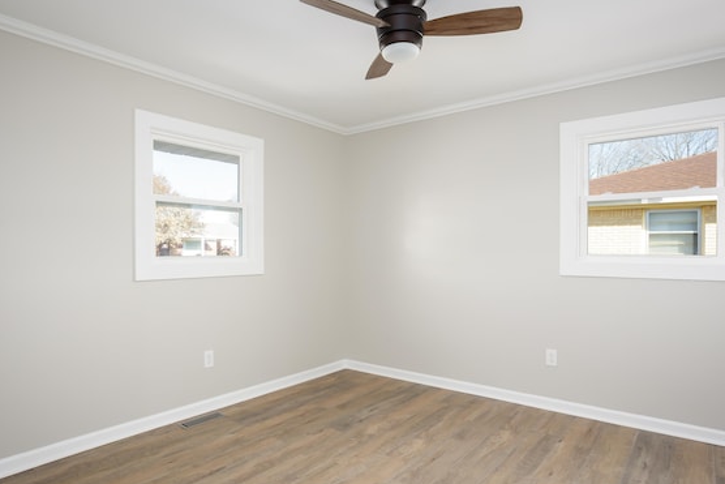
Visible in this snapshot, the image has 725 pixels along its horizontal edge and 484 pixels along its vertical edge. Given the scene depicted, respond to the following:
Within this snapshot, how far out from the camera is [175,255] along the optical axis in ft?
11.2

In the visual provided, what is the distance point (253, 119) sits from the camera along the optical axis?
395cm

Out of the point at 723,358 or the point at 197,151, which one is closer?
the point at 723,358

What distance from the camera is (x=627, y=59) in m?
3.17

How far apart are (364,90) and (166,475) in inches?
121

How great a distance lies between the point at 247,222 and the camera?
391 cm

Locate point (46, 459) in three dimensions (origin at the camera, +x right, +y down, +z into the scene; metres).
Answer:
(-1.89, 1.30, 2.60)

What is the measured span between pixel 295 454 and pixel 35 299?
183 centimetres

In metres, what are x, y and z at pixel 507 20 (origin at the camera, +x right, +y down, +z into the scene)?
(0.68, -1.04, 2.17)

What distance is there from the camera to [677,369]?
313cm

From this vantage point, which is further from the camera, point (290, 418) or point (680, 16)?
point (290, 418)

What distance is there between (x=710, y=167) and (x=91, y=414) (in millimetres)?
4414

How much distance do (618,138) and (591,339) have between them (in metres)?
1.52

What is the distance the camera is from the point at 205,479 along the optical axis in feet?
8.05

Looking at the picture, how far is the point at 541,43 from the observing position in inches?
115

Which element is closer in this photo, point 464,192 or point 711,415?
point 711,415

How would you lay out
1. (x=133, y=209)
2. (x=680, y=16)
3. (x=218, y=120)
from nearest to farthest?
(x=680, y=16) < (x=133, y=209) < (x=218, y=120)

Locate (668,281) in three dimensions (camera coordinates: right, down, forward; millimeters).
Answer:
(2125, 275, 3191)

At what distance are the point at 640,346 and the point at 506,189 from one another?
1.54m

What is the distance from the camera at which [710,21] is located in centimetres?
265

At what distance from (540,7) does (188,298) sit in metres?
2.99

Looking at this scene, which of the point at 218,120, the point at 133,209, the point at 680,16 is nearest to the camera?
the point at 680,16

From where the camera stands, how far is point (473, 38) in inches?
111
